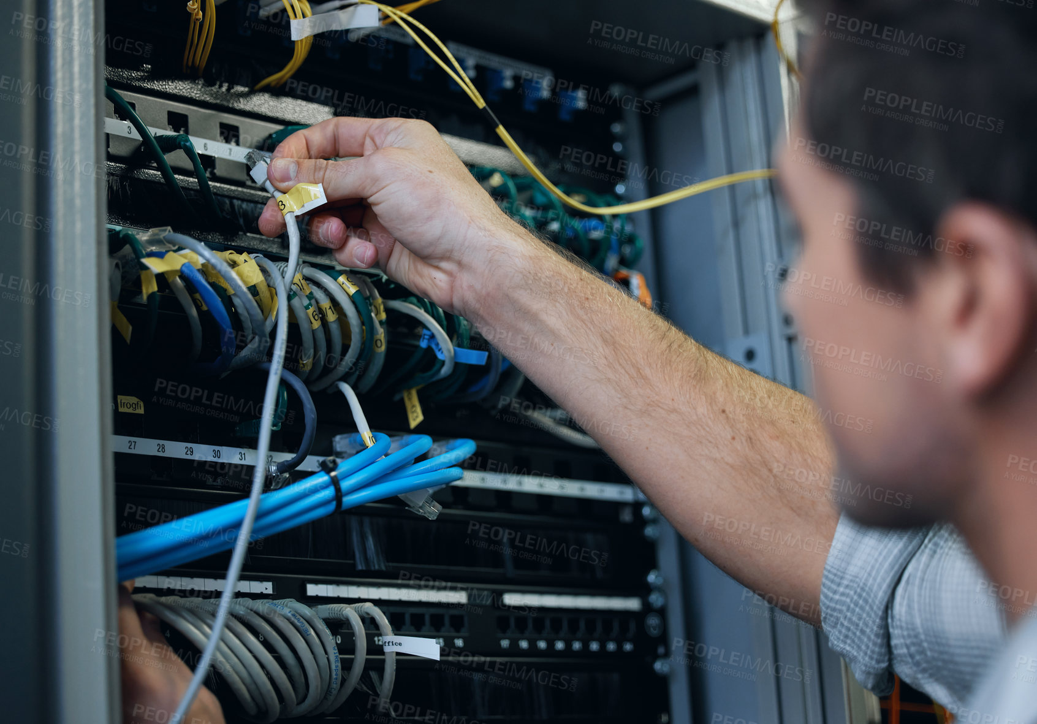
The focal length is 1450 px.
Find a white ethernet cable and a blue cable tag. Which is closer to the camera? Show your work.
White ethernet cable: at (253, 493), depth: about 97.1 cm
Blue cable tag: at (458, 350), depth: about 124.0 cm
Comparison: 97.1 < 124.0
Closer: white ethernet cable
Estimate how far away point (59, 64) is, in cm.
91.2
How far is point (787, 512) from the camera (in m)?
1.246
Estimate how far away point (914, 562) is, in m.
1.155
